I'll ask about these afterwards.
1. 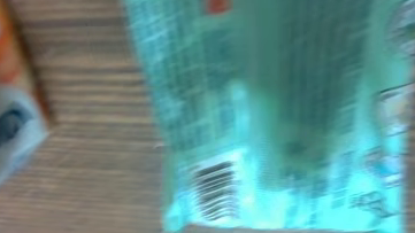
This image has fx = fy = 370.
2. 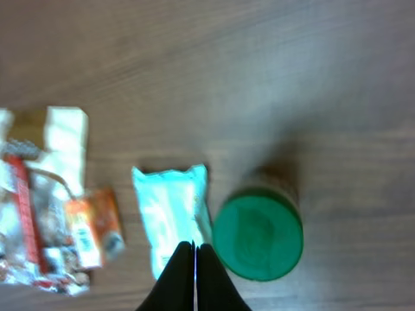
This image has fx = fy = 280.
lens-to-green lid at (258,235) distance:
0.197 m
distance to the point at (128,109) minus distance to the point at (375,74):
0.062 m
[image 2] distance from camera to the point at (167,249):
0.294 m
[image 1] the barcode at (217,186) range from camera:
0.109 m
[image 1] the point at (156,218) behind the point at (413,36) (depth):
0.050 m
